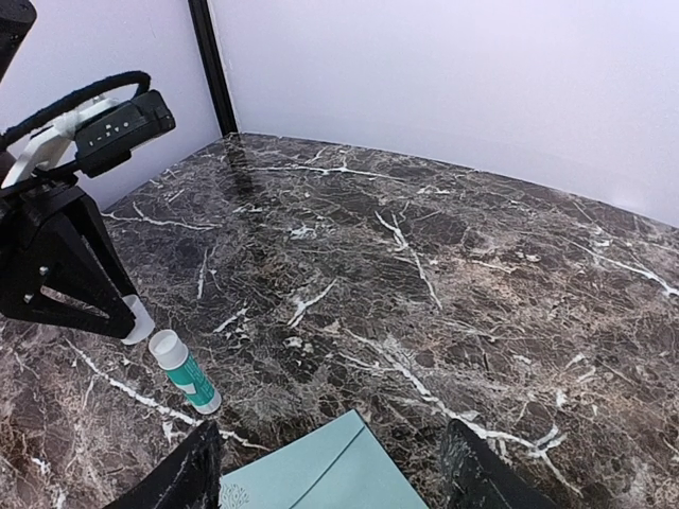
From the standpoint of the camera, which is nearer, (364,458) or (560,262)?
(364,458)

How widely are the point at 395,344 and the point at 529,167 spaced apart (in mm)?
368

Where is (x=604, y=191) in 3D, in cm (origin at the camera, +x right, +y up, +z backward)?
(39.7, 9.2, -41.8)

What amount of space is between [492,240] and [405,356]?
7.09 inches

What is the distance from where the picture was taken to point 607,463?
17.2 cm

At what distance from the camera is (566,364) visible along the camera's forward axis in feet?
0.80

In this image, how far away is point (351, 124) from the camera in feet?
2.04

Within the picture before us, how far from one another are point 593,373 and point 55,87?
2.716 feet

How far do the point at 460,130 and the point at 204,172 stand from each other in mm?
439

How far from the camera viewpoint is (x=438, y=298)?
12.64 inches

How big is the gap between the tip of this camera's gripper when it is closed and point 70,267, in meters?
0.15

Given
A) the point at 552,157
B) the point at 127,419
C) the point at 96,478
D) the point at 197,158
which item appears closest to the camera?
the point at 96,478

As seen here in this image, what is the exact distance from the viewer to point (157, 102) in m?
0.15

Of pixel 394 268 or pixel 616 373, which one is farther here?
pixel 394 268

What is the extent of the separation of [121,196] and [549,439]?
2.437 feet

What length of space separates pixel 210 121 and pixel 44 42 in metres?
0.42

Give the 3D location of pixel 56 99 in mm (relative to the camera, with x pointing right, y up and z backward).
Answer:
(-479, 274, -473)

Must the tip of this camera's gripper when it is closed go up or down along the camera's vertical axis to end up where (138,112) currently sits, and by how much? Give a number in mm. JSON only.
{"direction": "up", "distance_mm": 120}

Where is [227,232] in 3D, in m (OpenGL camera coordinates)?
(-0.129, 0.028, -0.448)

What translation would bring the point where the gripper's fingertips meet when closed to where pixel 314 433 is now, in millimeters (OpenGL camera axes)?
(-11, -74, -142)

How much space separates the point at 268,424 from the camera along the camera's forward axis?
246 mm

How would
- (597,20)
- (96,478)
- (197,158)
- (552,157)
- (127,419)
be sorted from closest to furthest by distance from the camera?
(96,478)
(127,419)
(597,20)
(552,157)
(197,158)

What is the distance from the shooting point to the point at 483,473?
64 mm

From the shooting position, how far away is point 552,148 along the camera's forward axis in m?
0.44

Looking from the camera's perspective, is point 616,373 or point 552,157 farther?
point 552,157

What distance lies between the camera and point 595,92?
1.162ft

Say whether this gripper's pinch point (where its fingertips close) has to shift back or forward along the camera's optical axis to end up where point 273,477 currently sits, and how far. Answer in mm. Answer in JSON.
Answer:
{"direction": "forward", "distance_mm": 118}
